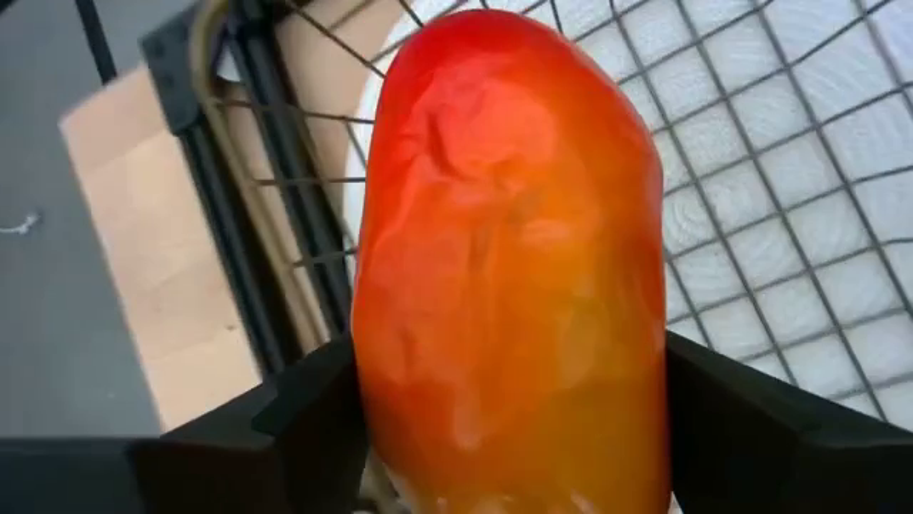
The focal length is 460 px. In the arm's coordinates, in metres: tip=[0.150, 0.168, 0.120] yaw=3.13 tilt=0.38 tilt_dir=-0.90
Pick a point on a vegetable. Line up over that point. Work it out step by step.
Vegetable: at (508, 316)
Where the gripper would land: (502, 341)
Error right in the image ≈ 0.007 m
Error up in the image ≈ 0.013 m
Image right, in the arm's axes = (cos(yaw), sin(yaw)) = (cos(3.13), sin(3.13)) = (-1.000, 0.012)
Image up, in the arm's axes = (-sin(yaw), cos(yaw)) = (-0.012, -1.000)
Move = error right × image right + error up × image up = 0.007 × (-1.000, 0.012) + 0.013 × (-0.012, -1.000) = (-0.007, -0.013) m
Goal = tip + move = (0.150, 0.168) + (-0.007, -0.013) = (0.143, 0.155) m
Distance to move = √((-0.007)² + (-0.013)²) = 0.015 m
Lined up already (within 0.02 m)? 0.015 < 0.02, so yes
